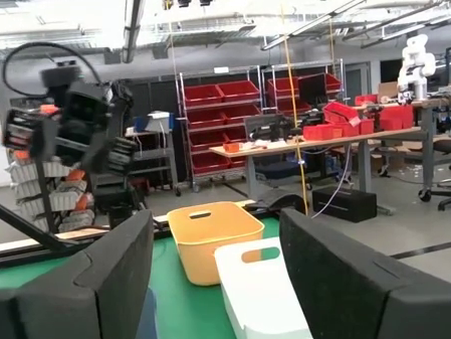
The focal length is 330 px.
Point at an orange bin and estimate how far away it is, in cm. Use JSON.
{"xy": [213, 225], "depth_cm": 65.4}
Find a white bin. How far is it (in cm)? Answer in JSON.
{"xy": [259, 297], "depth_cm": 40.8}
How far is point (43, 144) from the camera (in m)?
0.444
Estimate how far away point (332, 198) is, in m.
2.928
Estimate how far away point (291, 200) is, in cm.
78.1
